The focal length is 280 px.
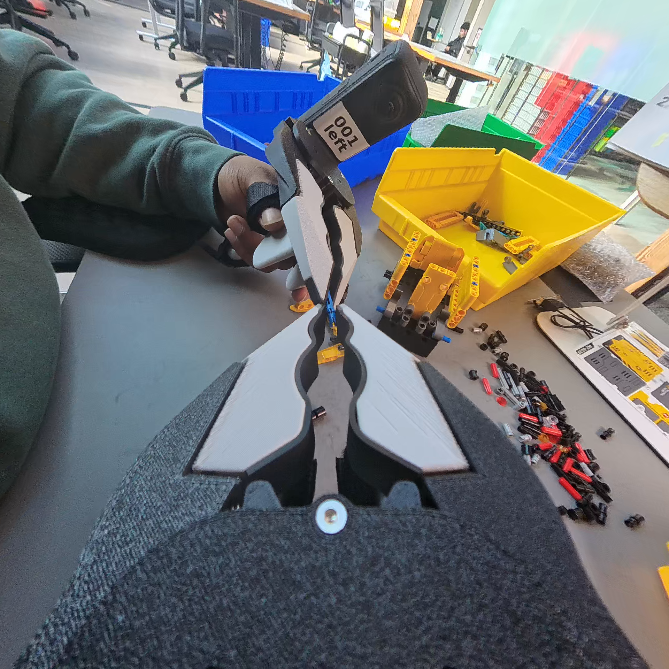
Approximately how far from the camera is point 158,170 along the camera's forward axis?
9.43 inches

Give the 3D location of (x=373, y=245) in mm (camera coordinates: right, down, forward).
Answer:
(54, -123, 387)

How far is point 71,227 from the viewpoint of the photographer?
0.853 ft

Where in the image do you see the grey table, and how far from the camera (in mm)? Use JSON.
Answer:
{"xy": [145, 347], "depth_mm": 217}

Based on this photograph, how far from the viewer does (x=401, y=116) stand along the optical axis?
20.2 centimetres

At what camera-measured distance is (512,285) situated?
12.92 inches

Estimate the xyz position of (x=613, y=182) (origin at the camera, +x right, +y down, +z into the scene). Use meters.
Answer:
(4.101, -2.234, 4.122)

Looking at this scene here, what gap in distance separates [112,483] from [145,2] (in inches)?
270.75

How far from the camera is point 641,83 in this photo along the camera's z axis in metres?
2.97

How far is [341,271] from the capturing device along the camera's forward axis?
0.17 metres

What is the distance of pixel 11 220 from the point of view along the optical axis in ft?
0.64

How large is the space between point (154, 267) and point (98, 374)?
4.73 inches

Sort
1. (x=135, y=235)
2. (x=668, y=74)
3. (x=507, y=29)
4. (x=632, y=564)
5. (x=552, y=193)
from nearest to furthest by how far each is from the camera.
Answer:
(x=632, y=564) → (x=135, y=235) → (x=552, y=193) → (x=668, y=74) → (x=507, y=29)

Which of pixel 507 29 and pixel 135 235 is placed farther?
pixel 507 29

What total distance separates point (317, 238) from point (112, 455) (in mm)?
178

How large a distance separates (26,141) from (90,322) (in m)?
0.17

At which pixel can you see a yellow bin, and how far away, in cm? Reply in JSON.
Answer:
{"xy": [452, 174], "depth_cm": 44.1}

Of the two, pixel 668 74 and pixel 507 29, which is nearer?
pixel 668 74

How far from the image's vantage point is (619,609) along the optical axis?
0.18 meters
